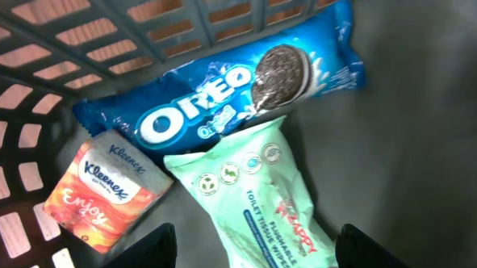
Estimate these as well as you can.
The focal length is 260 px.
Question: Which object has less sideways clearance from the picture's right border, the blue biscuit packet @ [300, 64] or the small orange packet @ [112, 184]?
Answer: the blue biscuit packet

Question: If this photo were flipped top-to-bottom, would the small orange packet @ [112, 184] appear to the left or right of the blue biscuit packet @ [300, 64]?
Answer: left

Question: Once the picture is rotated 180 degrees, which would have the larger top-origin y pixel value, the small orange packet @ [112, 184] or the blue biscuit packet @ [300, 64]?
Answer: the blue biscuit packet

